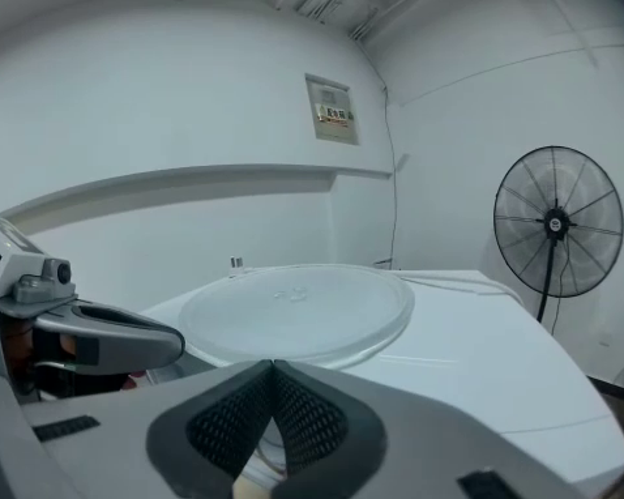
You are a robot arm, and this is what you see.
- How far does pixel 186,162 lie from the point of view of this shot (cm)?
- 84.3 centimetres.
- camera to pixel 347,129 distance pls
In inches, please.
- 57.9 inches.
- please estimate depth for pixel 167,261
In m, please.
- 0.923 metres.
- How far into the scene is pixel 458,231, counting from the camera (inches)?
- 53.7 inches.
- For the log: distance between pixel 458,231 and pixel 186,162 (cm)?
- 184.2 centimetres.
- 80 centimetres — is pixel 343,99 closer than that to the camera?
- No.
